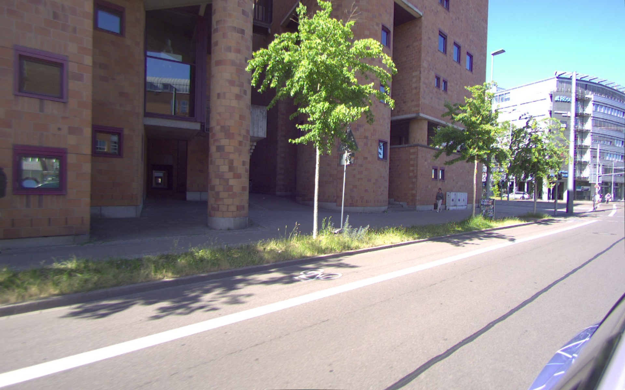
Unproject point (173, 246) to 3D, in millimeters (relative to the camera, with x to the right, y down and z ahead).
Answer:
(-3082, 1223, 7408)

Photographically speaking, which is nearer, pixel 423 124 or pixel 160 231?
pixel 160 231

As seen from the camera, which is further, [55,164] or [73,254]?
[55,164]

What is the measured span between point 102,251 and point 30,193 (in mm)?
2076

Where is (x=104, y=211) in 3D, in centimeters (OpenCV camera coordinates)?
(-686, 64, 1085)

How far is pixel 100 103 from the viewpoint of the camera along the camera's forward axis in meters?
10.7

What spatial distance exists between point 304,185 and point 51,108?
13.9 meters

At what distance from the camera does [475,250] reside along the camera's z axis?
8555 millimetres

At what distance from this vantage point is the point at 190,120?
13.9 metres

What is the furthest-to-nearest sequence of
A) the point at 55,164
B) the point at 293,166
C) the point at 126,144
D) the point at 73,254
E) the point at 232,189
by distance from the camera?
the point at 293,166
the point at 126,144
the point at 232,189
the point at 55,164
the point at 73,254

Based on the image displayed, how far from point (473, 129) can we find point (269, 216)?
10217mm

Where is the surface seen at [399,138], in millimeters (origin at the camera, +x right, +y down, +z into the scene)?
(9360, -5197, 33056)

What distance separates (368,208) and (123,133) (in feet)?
42.0

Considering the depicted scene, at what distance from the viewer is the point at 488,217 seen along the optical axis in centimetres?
1569

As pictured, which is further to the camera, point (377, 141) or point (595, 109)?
point (595, 109)

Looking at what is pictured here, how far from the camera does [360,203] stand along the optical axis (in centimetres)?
1860

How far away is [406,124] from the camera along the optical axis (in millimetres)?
26156

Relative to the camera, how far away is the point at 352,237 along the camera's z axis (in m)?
8.79

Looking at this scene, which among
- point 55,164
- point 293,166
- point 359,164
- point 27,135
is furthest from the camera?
point 293,166

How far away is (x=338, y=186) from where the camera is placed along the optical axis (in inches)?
730

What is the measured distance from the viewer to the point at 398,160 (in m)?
23.4

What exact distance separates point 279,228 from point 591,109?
282ft

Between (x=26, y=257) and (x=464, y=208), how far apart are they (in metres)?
26.3
